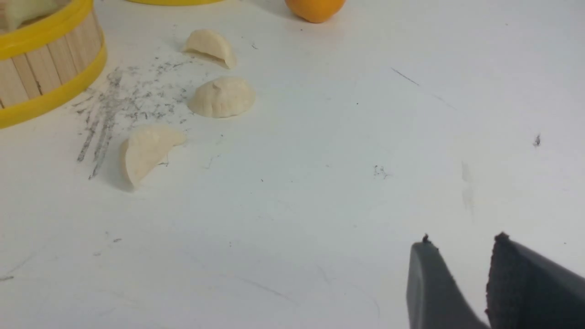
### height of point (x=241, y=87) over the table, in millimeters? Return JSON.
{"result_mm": 18}

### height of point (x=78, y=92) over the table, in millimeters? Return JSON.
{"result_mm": 0}

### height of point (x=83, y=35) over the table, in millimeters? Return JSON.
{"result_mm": 41}

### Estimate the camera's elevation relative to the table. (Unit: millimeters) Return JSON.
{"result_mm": 214}

